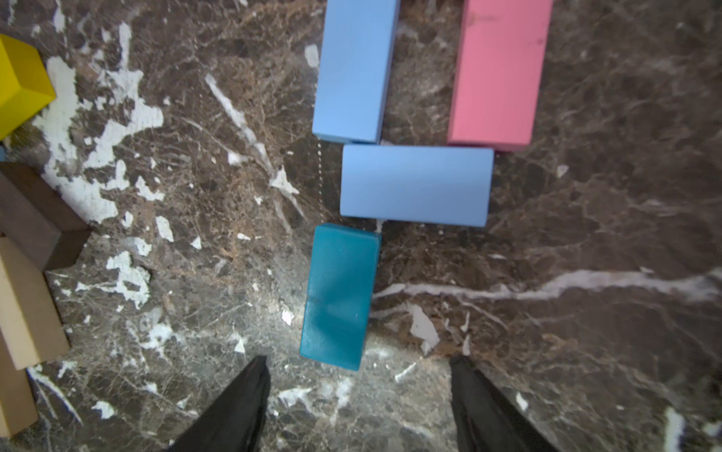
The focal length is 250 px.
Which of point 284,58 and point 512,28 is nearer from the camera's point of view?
point 512,28

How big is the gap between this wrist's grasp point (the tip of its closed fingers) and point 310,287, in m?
0.04

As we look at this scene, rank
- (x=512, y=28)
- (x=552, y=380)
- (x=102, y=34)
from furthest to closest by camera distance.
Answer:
(x=102, y=34) > (x=552, y=380) > (x=512, y=28)

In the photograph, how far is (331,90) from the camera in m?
0.11

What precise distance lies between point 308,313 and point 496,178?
0.336 ft

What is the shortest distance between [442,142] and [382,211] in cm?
4.2

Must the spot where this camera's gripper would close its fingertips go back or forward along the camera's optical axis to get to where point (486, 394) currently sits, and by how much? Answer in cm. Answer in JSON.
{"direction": "back", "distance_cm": 2.2}

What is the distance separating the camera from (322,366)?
5.38 inches

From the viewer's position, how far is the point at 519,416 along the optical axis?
67 millimetres

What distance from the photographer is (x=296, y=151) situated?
0.420 ft

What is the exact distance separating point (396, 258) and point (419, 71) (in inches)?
3.19

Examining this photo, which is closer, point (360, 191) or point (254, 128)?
point (360, 191)

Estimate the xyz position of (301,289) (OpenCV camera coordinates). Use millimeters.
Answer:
(-30, 31, 135)

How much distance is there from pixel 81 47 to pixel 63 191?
80 mm

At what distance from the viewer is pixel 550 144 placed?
0.354 ft

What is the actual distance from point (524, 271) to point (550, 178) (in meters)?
0.04

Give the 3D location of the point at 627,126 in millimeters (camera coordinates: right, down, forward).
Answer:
(109, -38, 102)

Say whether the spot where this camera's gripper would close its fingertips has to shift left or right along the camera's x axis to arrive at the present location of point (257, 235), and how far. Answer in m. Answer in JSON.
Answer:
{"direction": "left", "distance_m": 0.055}

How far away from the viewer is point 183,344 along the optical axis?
151 millimetres

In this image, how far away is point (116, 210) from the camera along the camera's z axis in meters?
0.15

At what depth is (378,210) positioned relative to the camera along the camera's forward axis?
0.11 meters

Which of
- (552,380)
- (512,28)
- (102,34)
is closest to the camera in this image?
(512,28)

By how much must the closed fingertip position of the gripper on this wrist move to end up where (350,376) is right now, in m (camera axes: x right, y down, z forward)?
(-0.005, 0.023, 0.039)

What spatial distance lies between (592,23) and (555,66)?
0.062ft

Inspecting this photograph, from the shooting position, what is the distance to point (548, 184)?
0.11m

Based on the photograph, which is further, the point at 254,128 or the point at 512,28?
the point at 254,128

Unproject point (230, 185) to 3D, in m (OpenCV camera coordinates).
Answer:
(-0.069, -0.021, 0.136)
